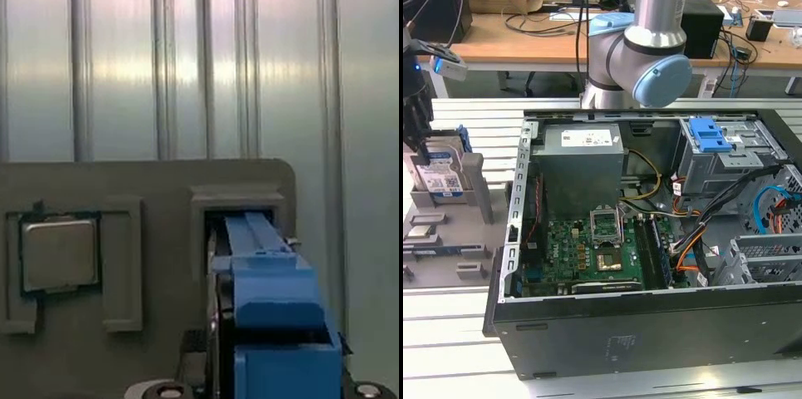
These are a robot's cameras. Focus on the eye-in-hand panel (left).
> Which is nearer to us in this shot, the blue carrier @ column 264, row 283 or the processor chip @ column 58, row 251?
The blue carrier
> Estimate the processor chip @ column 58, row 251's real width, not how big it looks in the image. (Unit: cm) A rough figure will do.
Around 3 cm
